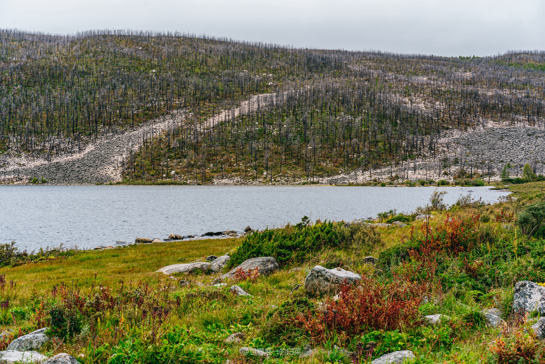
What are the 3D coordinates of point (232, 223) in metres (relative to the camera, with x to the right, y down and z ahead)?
(-4.99, 5.15, 36.66)

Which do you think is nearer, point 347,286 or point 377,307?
point 377,307

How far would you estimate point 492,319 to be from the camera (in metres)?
5.66

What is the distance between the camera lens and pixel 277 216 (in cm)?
4031

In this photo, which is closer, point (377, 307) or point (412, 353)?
point (412, 353)

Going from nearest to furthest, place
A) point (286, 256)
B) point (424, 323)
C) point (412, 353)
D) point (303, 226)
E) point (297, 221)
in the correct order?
point (412, 353) < point (424, 323) < point (286, 256) < point (303, 226) < point (297, 221)

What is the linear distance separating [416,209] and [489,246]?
24.2m

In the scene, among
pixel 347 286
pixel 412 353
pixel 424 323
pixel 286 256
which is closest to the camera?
pixel 412 353

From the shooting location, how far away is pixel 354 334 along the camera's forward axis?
5.49 meters

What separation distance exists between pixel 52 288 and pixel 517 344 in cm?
1150

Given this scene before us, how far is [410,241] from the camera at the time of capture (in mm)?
10602

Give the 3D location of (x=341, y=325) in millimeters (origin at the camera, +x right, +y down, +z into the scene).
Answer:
(1301, 2687, 5531)

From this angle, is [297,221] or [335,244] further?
[297,221]

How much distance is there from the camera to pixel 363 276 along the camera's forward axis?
28.8ft

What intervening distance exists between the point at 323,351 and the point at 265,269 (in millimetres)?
6439

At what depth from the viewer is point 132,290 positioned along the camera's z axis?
7.56 metres

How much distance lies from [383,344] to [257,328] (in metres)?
2.41

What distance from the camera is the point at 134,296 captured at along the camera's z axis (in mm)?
7102

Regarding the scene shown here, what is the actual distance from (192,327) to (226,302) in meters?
1.92

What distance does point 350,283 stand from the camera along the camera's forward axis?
746 centimetres

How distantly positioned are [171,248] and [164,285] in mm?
13327

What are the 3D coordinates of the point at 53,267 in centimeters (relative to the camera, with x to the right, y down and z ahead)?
(-1215, 473, 1639)

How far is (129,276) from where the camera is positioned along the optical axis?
13.3 m
